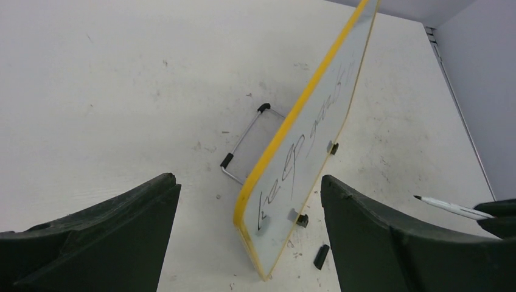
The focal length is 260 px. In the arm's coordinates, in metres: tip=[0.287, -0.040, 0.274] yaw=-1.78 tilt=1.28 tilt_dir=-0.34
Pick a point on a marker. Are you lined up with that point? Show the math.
Marker: pixel (459, 210)
Spot straight below the gripper: (237, 185)
Error right in the picture ≈ 0.252 m
Error up in the picture ≈ 0.003 m
Picture right, in the arm's axes = (cos(yaw), sin(yaw)) = (cos(-1.78), sin(-1.78)) = (-0.208, -0.978)
Picture up, in the arm's axes = (-sin(yaw), cos(yaw)) = (0.978, -0.208)
Move = error right × picture right + error up × picture up = 0.252 × (-0.208, -0.978) + 0.003 × (0.978, -0.208) = (-0.049, -0.247) m
New position = tip + move = (0.287, -0.040) + (-0.049, -0.247) = (0.238, -0.287) m
Length of the move = √((-0.049)² + (-0.247)²) = 0.252 m
Lined up (within 0.02 m)? 0.252 ≥ 0.02, so no
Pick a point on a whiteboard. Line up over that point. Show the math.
Whiteboard: pixel (264, 202)
Spot straight below the gripper: (237, 185)
Error right in the picture ≈ 0.033 m
Error up in the picture ≈ -0.003 m
Picture right, in the arm's axes = (cos(yaw), sin(yaw)) = (cos(-1.78), sin(-1.78)) = (-0.208, -0.978)
Picture up, in the arm's axes = (-sin(yaw), cos(yaw)) = (0.978, -0.208)
Move = error right × picture right + error up × picture up = 0.033 × (-0.208, -0.978) + (-0.003) × (0.978, -0.208) = (-0.010, -0.032) m
New position = tip + move = (0.287, -0.040) + (-0.010, -0.032) = (0.277, -0.072) m
Length of the move = √((-0.010)² + (-0.032)²) = 0.034 m
Lined up before the move (within 0.02 m)? 0.034 ≥ 0.02, so no
